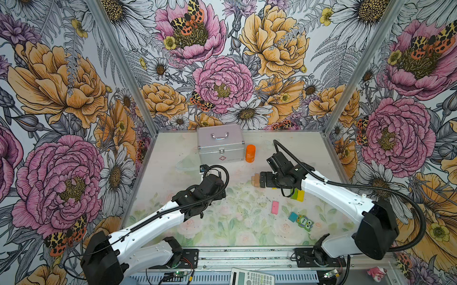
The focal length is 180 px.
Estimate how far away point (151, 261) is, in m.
0.557
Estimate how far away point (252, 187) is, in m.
0.968
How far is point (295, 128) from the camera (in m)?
1.279
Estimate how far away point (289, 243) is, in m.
0.804
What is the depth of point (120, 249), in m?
0.415
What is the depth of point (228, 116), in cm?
119.2
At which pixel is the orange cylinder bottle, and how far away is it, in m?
(250, 149), 1.024 m
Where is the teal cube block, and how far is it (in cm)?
(292, 216), 86.9 cm
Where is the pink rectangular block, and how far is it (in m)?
(275, 206), 0.905 m
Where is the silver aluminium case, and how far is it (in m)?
(222, 143), 0.964 m
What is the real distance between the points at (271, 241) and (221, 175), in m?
0.400
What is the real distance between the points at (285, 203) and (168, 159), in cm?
71.2
